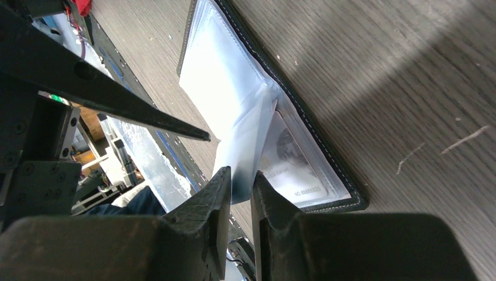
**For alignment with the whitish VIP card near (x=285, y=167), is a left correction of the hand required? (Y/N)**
N

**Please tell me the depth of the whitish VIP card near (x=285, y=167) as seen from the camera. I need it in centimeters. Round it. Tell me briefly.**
The distance from the camera to the whitish VIP card near (x=285, y=167) is 16 cm.

